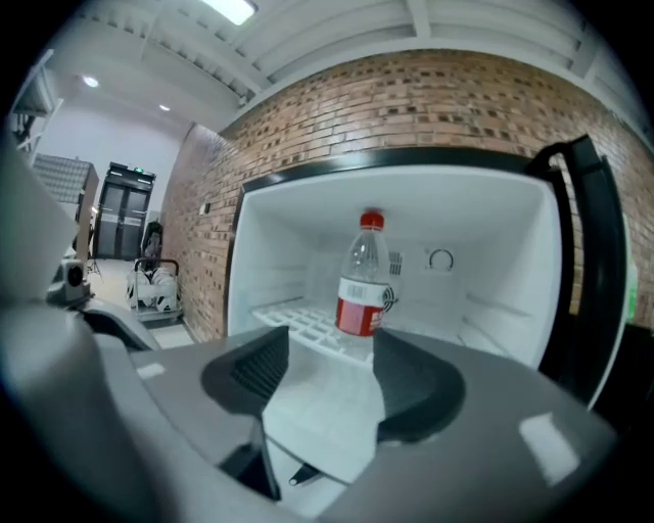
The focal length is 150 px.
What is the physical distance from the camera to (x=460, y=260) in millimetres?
240

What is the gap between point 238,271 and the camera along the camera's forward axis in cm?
22.8

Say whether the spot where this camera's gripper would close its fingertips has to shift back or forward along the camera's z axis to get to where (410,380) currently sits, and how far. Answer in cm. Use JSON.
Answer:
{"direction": "back", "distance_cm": 5.0}

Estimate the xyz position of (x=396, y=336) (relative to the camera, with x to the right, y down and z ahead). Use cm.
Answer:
(3.5, 4.3, 7.3)

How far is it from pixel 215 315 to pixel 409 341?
1.370m

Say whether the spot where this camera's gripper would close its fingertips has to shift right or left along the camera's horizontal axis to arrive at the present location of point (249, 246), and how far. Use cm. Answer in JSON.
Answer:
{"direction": "left", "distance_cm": 12.8}

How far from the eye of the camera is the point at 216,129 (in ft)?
4.404

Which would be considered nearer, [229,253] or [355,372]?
[229,253]

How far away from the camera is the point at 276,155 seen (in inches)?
30.69

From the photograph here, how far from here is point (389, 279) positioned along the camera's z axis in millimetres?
303

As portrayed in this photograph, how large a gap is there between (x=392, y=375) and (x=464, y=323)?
239 mm

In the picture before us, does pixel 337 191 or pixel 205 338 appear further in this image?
pixel 205 338

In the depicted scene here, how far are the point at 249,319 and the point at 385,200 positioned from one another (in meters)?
0.288

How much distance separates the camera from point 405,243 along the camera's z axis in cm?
29.3

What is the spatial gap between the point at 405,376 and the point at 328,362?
36.2cm

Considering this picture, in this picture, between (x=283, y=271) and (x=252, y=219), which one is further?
(x=283, y=271)

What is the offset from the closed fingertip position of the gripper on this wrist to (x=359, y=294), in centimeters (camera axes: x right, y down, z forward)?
(4.0, -0.7, 6.6)

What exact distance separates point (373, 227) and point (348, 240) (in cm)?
16.6

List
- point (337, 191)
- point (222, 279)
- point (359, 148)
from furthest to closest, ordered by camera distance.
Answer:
1. point (222, 279)
2. point (359, 148)
3. point (337, 191)

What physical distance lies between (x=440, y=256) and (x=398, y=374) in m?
0.269

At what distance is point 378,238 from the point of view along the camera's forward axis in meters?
0.190

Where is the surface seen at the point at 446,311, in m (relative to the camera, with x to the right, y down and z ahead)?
(0.219, 0.106, 0.243)

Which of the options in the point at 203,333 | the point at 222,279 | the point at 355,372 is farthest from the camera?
the point at 203,333

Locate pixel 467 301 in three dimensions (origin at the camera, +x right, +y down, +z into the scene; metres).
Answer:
(0.236, 0.081, 0.208)

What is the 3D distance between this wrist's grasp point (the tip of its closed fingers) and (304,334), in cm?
12.1

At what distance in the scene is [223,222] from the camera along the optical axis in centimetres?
99.7

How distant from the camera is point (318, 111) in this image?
2.205 feet
